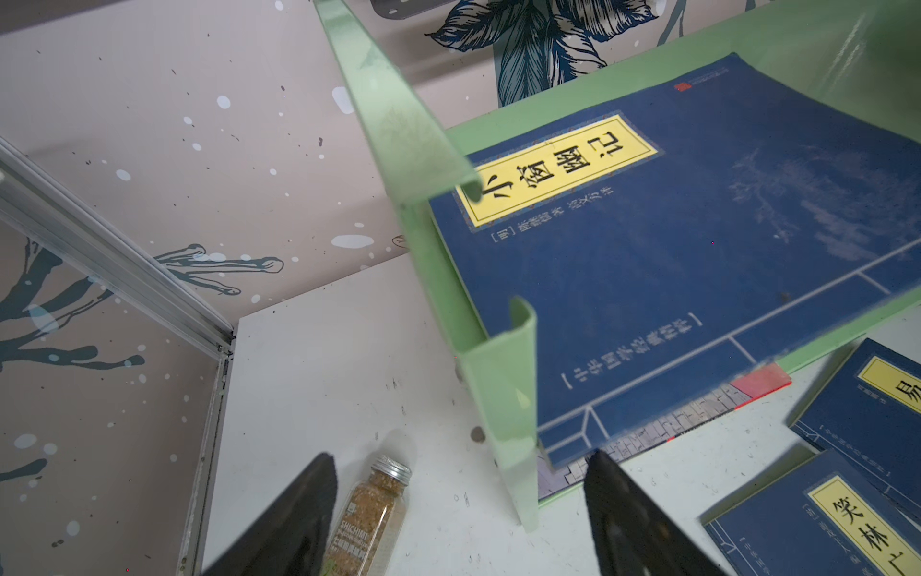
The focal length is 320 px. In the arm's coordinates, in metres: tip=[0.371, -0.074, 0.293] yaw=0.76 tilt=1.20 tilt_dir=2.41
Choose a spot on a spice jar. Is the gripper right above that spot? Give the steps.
Spice jar: at (360, 550)
Where the gripper would land: (512, 552)
Error right in the image: about -0.129 m
Error up in the image: about 0.000 m
Image right, in the arm's axes = (cos(yaw), sin(yaw)) = (cos(0.76), sin(0.76)) = (0.725, 0.689)
Image up, in the arm's axes = (-sin(yaw), cos(yaw)) = (-0.689, 0.725)
Move = error right * image right + error up * image up = -0.129 * (0.725, 0.689) + 0.000 * (-0.689, 0.725) = (-0.094, -0.089) m
Target = tip + move = (0.371, -0.074) + (-0.094, -0.089) = (0.277, -0.163) m
Distance to move = sqrt((-0.094)^2 + (-0.089)^2) = 0.129 m
Lined up (within 0.02 m)? 0.129 >= 0.02, so no
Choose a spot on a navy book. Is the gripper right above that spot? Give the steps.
Navy book: at (698, 222)
Where the gripper would land: (512, 552)
Error right in the image: about 0.099 m
Error up in the image: about 0.075 m
Image right, in the arm's axes = (cos(yaw), sin(yaw)) = (cos(0.76), sin(0.76)) = (0.725, 0.689)
Image up, in the arm's axes = (-sin(yaw), cos(yaw)) = (-0.689, 0.725)
Move = error right * image right + error up * image up = 0.099 * (0.725, 0.689) + 0.075 * (-0.689, 0.725) = (0.020, 0.123) m
Target = tip + move = (0.371, -0.074) + (0.020, 0.123) = (0.391, 0.049) m
Distance to move = sqrt(0.020^2 + 0.123^2) = 0.125 m
Lined up (within 0.02 m)? 0.125 >= 0.02, so no
